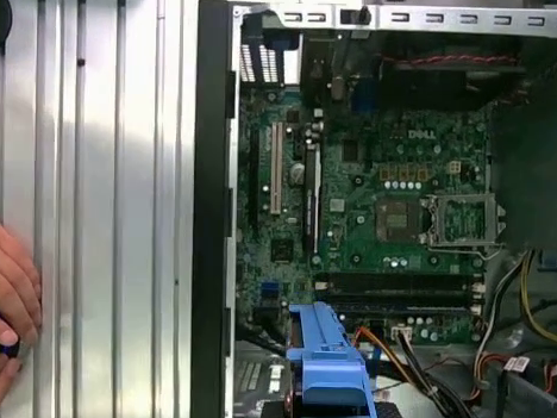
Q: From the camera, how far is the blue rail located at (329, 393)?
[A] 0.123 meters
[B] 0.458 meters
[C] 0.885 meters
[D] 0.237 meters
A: [A] 0.123 meters
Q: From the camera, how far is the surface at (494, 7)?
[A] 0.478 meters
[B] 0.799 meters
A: [A] 0.478 meters
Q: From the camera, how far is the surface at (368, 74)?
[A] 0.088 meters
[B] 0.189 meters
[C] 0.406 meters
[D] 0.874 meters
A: [C] 0.406 meters
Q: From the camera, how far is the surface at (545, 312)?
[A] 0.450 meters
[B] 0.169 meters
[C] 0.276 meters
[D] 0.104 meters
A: [A] 0.450 meters
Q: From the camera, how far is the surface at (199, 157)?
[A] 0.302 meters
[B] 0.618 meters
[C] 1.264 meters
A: [A] 0.302 meters
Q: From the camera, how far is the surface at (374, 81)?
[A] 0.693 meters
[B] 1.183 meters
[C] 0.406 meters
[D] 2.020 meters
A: [C] 0.406 meters
